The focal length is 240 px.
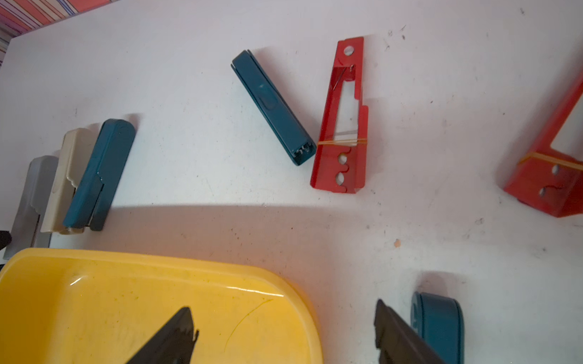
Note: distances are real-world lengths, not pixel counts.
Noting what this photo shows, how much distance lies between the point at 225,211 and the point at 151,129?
16.9 centimetres

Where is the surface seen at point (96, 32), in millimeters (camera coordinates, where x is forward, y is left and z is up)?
(436, 356, 255)

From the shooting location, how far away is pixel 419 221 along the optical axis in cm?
20.5

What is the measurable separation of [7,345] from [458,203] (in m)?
0.474

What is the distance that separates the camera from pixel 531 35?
217 millimetres

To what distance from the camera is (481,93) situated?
0.217m

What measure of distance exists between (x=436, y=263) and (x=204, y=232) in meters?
0.227

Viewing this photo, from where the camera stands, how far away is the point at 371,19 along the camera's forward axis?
27.1cm

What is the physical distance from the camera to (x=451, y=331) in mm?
156

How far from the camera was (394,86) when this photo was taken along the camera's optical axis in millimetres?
242

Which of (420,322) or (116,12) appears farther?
(116,12)

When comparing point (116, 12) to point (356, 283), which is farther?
point (116, 12)

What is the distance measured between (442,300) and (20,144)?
65.3 centimetres

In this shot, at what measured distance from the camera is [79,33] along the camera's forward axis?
45.3cm

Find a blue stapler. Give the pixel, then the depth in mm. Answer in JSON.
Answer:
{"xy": [273, 106], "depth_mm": 244}

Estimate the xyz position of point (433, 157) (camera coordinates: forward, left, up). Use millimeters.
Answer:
(214, -127, 20)

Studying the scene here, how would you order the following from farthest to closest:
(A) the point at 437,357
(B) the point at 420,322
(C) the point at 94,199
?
(C) the point at 94,199 > (B) the point at 420,322 > (A) the point at 437,357

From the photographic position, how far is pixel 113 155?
0.314 meters
